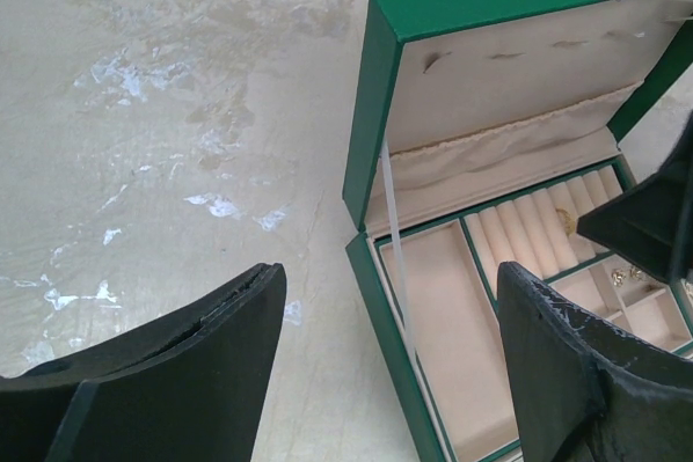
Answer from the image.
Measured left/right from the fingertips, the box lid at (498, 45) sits 0.049 m to the right.
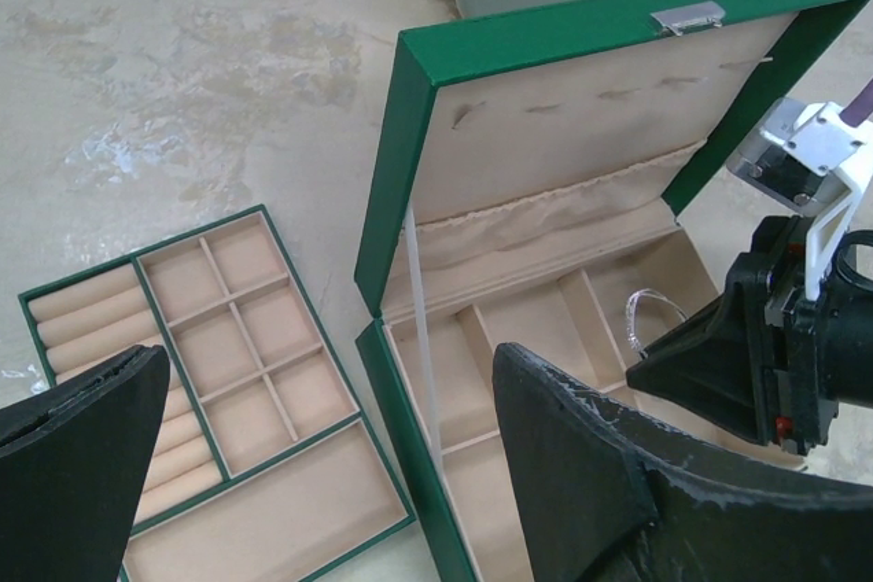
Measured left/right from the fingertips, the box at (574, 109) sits 0.108 m to the right.
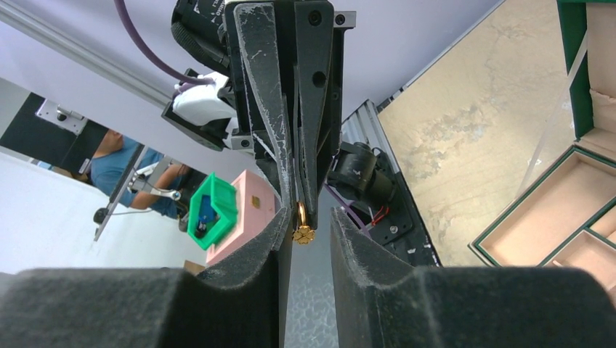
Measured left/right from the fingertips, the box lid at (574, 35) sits 0.229 m to the right.
